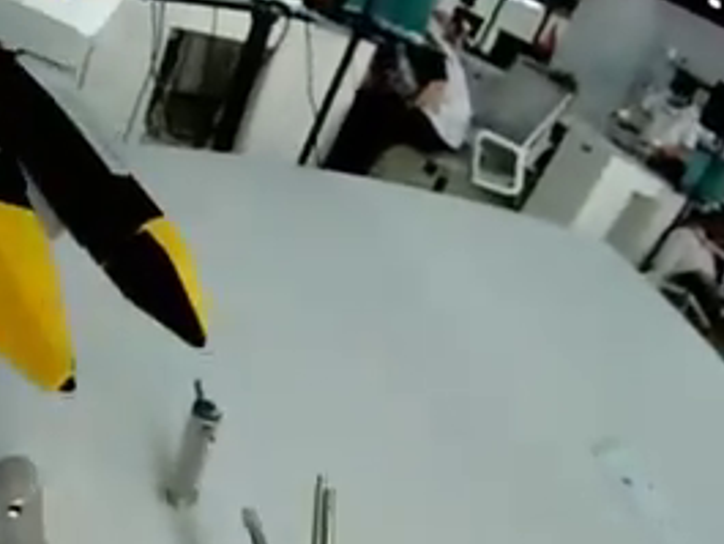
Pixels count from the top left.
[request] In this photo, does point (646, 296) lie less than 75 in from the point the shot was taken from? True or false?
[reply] True
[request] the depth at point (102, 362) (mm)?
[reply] About 303 mm.
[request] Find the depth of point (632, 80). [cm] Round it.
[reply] 493 cm, roughly.
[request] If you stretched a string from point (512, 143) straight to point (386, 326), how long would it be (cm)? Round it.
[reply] About 229 cm, straight-line.
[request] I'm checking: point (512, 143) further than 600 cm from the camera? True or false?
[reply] False
